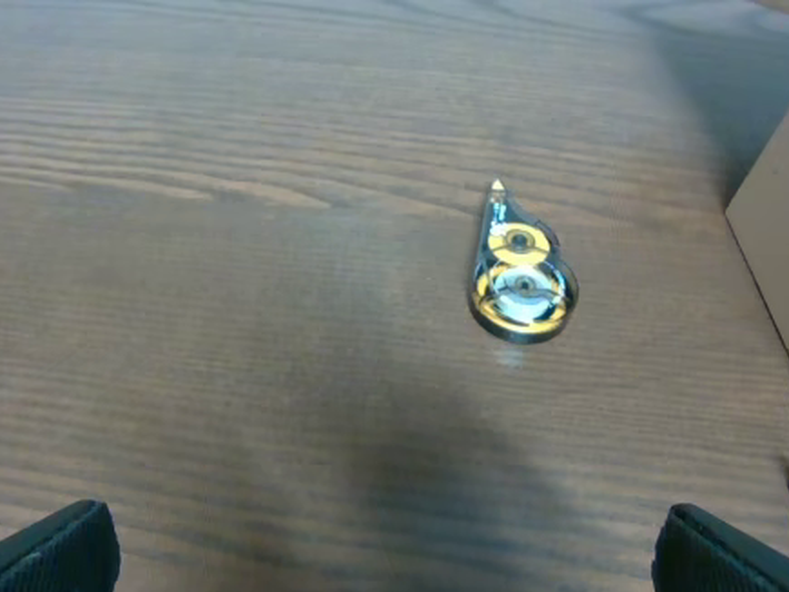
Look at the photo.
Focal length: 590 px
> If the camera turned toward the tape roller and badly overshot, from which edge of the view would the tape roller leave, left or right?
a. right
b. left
b. left
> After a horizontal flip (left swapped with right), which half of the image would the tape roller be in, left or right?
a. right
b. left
b. left
